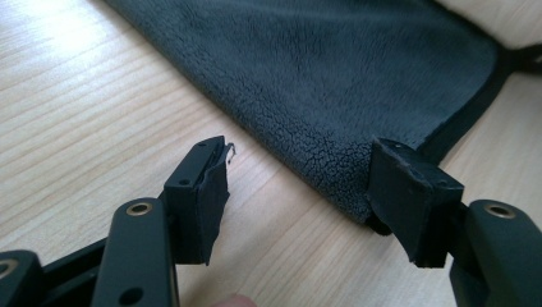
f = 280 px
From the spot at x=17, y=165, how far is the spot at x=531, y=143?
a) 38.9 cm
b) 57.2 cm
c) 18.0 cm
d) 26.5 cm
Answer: d)
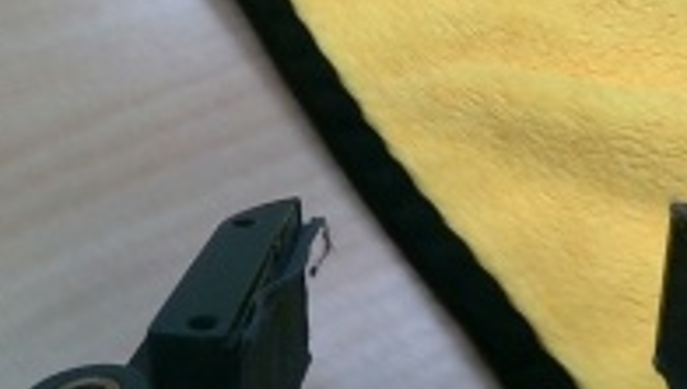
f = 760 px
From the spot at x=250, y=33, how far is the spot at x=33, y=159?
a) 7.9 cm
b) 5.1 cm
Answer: b)
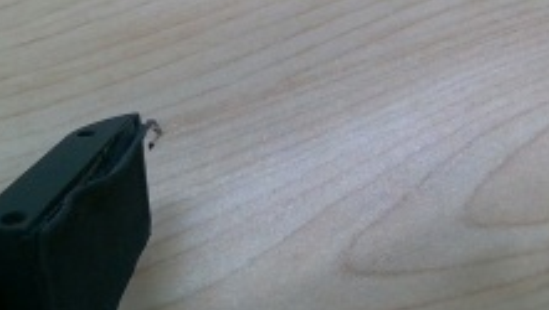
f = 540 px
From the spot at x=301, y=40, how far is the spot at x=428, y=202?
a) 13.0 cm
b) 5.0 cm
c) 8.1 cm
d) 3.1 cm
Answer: b)
